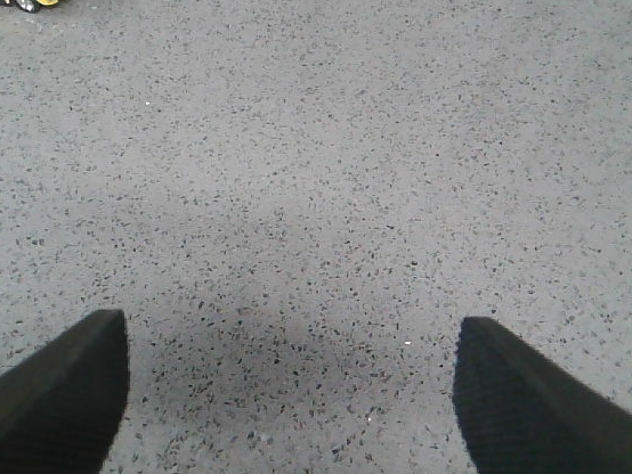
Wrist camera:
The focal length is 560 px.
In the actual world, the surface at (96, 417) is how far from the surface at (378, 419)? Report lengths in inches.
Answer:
7.2 inches
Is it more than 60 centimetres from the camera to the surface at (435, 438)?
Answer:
nope
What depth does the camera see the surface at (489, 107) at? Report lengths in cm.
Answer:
35.6 centimetres
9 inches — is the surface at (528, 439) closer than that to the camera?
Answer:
yep
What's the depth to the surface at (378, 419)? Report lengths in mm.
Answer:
261 millimetres
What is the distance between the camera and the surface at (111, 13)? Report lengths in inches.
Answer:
14.9 inches
